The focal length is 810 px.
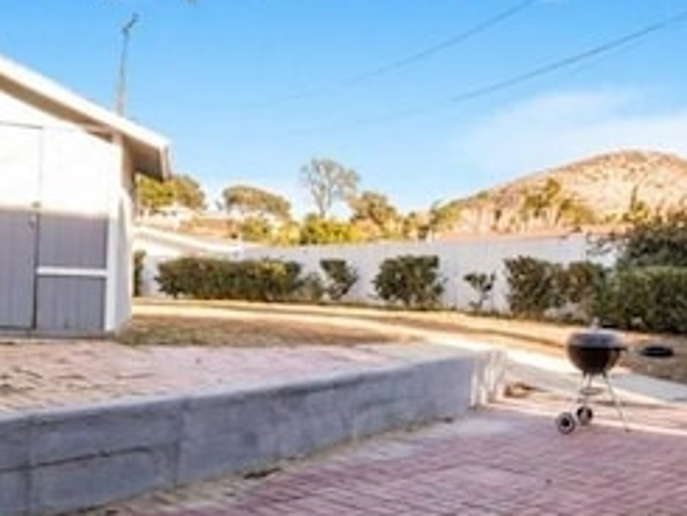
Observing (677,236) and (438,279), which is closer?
(677,236)

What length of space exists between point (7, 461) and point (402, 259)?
1833 cm

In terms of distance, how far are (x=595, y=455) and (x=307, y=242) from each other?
1006 inches

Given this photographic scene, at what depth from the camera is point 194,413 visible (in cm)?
506

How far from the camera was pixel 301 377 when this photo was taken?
6018 mm

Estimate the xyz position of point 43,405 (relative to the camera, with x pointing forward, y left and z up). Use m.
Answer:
(4.75, 1.57, -0.81)

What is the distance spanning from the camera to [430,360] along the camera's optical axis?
7.24 meters

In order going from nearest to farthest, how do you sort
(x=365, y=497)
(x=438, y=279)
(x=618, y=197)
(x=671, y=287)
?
(x=365, y=497) < (x=671, y=287) < (x=438, y=279) < (x=618, y=197)

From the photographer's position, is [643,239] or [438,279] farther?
[438,279]

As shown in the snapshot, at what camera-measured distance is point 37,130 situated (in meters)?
10.1

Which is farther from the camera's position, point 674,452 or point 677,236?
point 677,236

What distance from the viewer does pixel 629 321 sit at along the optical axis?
14545mm

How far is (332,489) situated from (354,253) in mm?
19760

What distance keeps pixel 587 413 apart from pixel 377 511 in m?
3.22

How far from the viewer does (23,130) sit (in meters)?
10.1

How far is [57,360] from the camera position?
7110mm

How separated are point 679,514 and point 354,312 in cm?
1665

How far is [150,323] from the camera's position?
12.8 meters

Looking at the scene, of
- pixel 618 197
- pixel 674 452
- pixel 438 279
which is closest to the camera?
pixel 674 452

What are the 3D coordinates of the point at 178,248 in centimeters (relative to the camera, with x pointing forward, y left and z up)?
(3555, 651, 32)

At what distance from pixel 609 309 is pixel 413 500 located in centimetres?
1148

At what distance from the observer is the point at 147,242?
3622 cm

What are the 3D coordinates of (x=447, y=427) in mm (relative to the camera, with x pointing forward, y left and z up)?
(7041, -938, -1499)
